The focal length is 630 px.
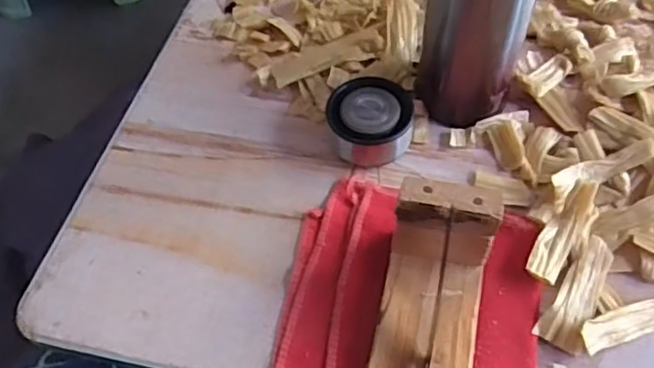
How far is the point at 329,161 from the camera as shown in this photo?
0.484 metres

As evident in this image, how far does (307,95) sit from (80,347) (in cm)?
25.2

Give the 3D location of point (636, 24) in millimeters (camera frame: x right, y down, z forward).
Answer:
(280, -144, 553)

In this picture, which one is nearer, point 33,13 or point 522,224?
point 522,224

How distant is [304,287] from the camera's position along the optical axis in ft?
1.379

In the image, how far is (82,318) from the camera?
16.64 inches

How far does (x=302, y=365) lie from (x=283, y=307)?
4.3cm

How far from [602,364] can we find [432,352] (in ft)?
0.362

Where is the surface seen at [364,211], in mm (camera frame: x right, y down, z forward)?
(27, 19, 449)

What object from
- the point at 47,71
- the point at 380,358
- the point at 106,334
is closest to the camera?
the point at 380,358

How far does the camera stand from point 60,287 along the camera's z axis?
43.5cm

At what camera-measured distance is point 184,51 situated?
0.561m

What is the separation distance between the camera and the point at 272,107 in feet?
1.703

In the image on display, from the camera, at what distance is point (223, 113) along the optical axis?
1.706 ft

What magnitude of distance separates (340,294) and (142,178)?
18.3cm

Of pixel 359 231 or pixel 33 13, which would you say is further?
pixel 33 13

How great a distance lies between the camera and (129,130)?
1.666 ft

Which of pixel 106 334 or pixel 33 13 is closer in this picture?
pixel 106 334

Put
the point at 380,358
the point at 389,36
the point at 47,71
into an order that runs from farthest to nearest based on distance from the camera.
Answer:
the point at 47,71 → the point at 389,36 → the point at 380,358

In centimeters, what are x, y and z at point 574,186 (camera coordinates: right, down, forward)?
(17.1, 0.1, 42.5)

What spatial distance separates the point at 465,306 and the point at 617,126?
0.196 m

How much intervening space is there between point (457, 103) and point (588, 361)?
0.210 m

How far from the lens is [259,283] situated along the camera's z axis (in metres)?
0.431
